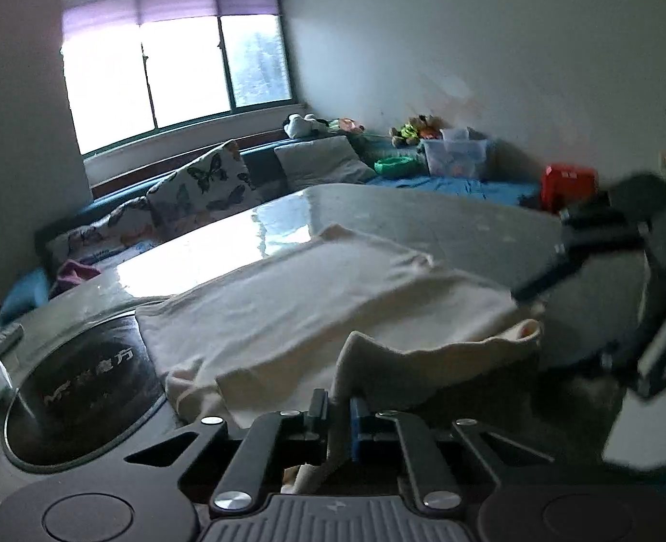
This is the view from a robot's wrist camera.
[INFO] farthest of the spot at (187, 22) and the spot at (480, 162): spot at (187, 22)
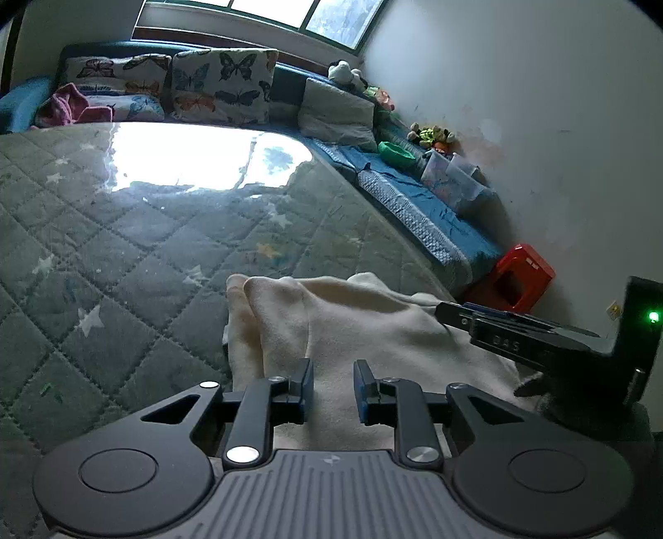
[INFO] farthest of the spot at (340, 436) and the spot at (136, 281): spot at (136, 281)
